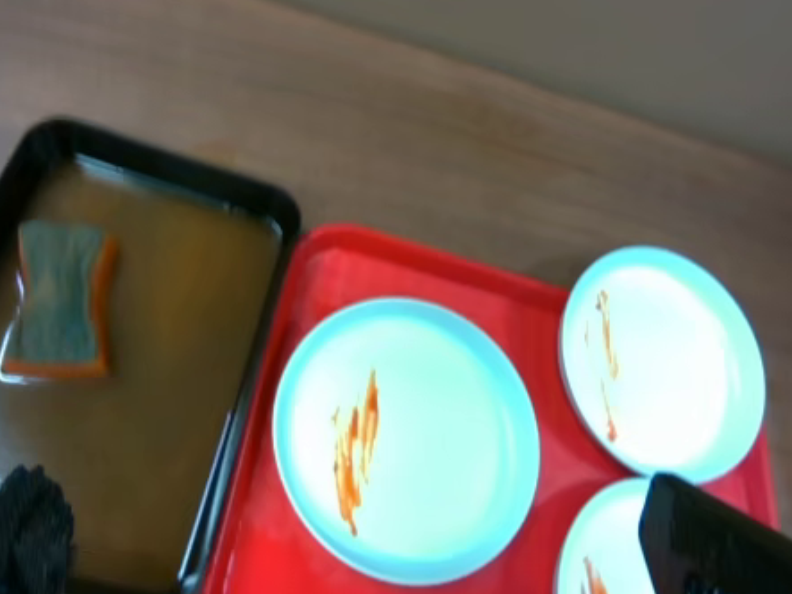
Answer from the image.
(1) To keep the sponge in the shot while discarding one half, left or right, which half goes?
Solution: right
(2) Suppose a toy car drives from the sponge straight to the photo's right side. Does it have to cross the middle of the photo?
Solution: yes
